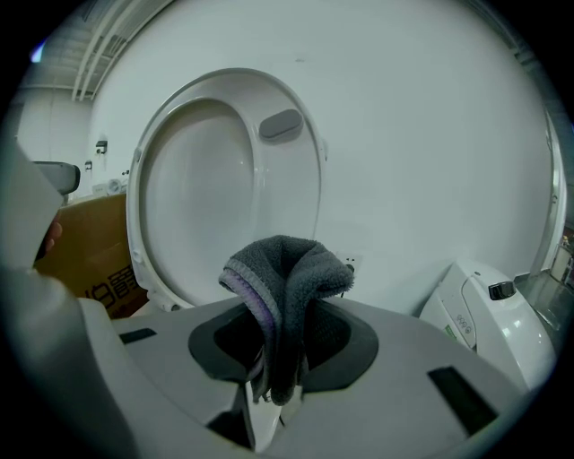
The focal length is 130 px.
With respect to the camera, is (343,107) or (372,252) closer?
(343,107)

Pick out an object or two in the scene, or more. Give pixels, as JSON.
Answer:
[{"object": "folded grey cloth", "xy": [284, 277]}]

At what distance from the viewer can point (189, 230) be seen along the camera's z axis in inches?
6.38

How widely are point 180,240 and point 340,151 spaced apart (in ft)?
1.25

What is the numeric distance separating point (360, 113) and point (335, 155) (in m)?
0.14

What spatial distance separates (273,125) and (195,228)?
0.15m

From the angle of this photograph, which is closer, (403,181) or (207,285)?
(207,285)

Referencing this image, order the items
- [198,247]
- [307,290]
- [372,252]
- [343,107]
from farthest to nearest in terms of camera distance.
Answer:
[372,252] > [343,107] > [198,247] > [307,290]

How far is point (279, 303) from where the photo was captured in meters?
0.07

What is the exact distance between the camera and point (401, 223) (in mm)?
315

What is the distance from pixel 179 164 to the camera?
14.8 cm

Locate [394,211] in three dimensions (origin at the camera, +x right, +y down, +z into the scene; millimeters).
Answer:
(290, -42, 312)

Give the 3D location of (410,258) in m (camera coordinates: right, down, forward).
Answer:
(0.383, 0.101, 0.331)

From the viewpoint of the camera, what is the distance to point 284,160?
113mm

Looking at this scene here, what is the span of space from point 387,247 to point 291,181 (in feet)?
1.24

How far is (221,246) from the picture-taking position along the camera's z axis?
154 mm

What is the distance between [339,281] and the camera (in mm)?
73

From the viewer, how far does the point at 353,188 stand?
320 millimetres
